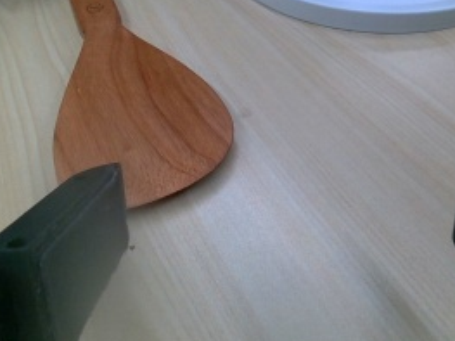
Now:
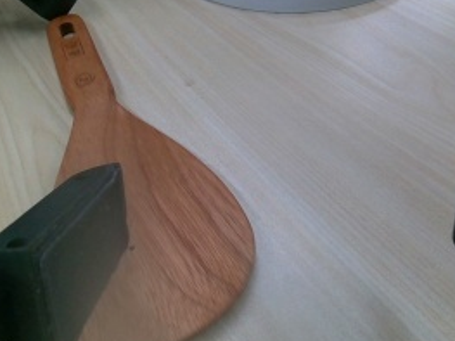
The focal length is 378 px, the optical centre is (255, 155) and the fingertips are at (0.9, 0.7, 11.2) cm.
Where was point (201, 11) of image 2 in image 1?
[261, 21]
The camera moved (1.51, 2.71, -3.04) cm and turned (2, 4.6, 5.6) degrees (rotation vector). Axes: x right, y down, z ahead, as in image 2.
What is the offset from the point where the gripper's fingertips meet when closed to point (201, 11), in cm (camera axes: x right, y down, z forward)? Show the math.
In image 1: (261, 21)
Lens distortion: small
With the camera's turn undone = (261, 21) rotated by (-2, -4.6, -5.6) degrees = (218, 37)
Parallax in y = 37 − 11 = 26 px
Pixels from centre = 37 − 155 = -118 px
Depth = (focal length × move down − pixels from centre × move ahead) / parallax = (378 × 2.71 − (-118) × (-3.04)) / 26 = (1024.38 − 358.72) / 26 = 665.66 / 26 = 25.6 cm
Right of the camera = (x − centre x) × depth / focal length = (201 − 255) × 25.6 / 378 = -3.7 cm
Down from the camera = (y − centre y) × depth / focal length = (11 − 155) × 25.6 / 378 = -9.8 cm
From the fingertips = (right, down, depth) − fingertips = (-3.7, -9.8, 25.6) − (0.9, 0.7, 11.2) = (-4.6, -10.5, 14.4) cm
Would closing now pinch that exact spot? no
